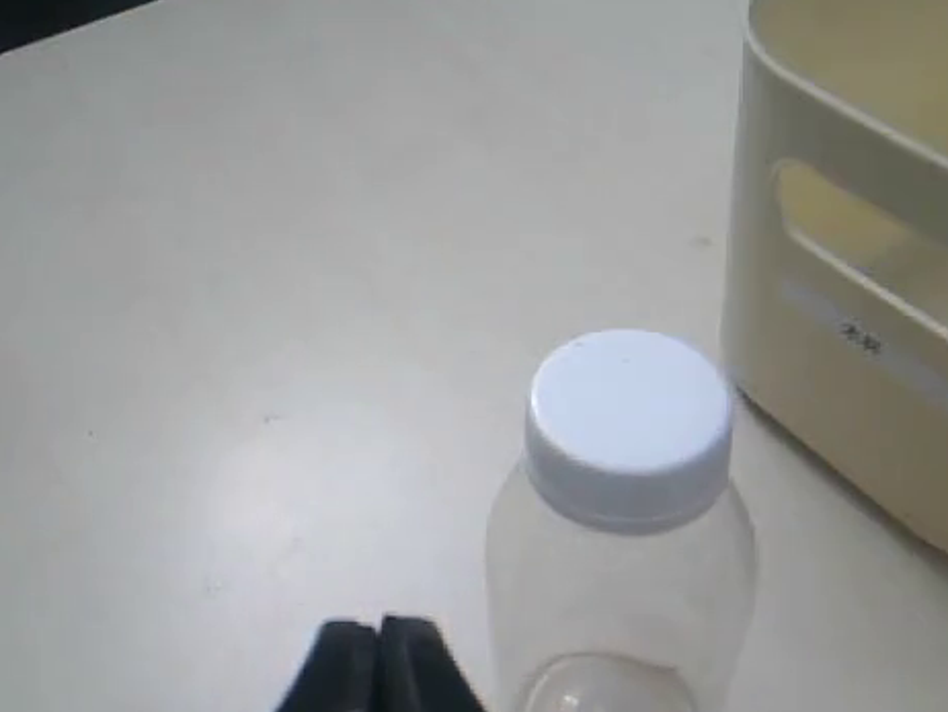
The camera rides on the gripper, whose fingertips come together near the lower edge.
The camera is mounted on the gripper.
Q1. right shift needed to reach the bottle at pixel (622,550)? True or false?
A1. True

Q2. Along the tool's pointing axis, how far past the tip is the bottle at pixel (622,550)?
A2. About 3.0 in

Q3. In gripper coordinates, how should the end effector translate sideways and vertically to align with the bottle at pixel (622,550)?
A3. Right 1.9 in, then down 0.9 in

